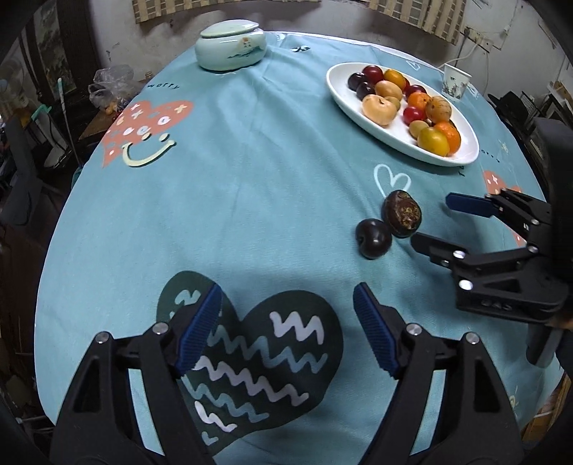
What's the distance from my viewpoint to the spot at pixel (420, 322) in inches? -> 5.8 inches
What's the distance from my viewpoint to the spot at pixel (433, 177) in inches? -> 8.5 inches
What's the distance from my viewpoint to the spot at pixel (381, 301) in inches? -> 6.2 inches
What's the distance from my viewpoint to the spot at pixel (300, 322) in inches? -> 5.8 inches
